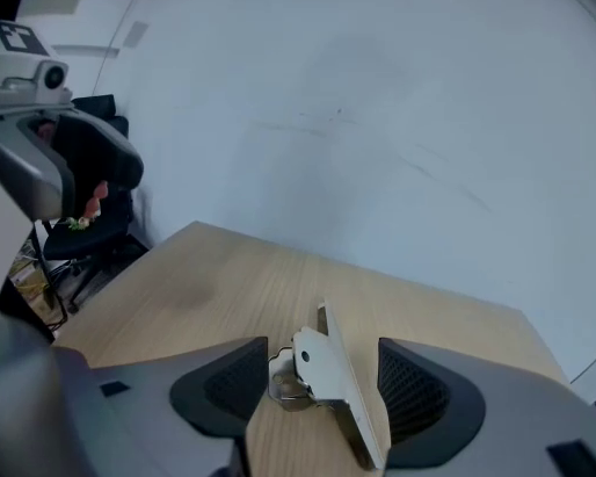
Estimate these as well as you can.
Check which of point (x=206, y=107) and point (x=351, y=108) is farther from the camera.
Point (x=206, y=107)
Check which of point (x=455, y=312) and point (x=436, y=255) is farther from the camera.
Point (x=436, y=255)
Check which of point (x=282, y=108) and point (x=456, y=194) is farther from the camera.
Point (x=282, y=108)
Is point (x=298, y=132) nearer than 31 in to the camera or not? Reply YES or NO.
YES
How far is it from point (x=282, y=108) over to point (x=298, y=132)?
3.7 in
